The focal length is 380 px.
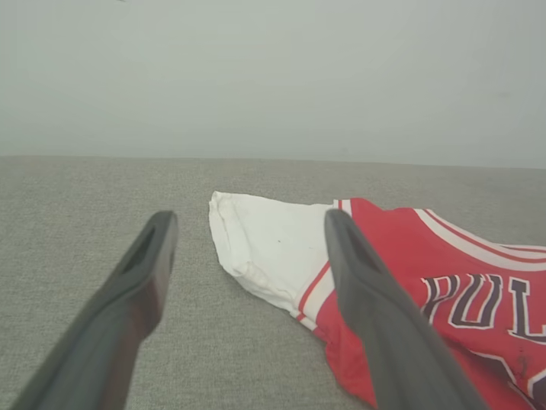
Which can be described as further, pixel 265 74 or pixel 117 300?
pixel 265 74

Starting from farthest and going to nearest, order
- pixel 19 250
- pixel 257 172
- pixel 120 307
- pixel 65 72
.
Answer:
pixel 65 72
pixel 257 172
pixel 19 250
pixel 120 307

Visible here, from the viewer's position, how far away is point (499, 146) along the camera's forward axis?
28.20 inches

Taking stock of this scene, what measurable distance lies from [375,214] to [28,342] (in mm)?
281

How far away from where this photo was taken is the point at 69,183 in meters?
0.38

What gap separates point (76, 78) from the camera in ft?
1.75

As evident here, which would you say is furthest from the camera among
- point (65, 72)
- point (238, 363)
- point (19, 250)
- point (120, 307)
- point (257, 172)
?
point (65, 72)

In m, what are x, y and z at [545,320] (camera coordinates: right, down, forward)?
(0.170, 0.072, 0.233)

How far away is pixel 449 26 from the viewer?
0.58 meters

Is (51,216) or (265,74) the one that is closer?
(51,216)

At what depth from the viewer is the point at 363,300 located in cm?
7.9

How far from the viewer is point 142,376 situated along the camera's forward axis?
21.1 centimetres

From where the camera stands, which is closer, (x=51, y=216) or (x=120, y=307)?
(x=120, y=307)

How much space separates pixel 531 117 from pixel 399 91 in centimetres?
28.2

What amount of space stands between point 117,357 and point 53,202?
0.33 meters

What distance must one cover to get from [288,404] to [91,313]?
0.17 m

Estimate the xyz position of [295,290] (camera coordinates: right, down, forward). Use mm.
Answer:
(15, 59, 260)

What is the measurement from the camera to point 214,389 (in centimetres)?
21.0

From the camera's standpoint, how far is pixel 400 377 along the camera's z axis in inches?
2.47

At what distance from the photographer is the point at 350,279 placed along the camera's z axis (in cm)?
8.2

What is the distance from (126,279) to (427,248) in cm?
27.9

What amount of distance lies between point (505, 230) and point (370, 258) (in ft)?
1.17

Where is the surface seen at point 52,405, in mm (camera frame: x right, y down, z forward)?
(-34, 31, 55)
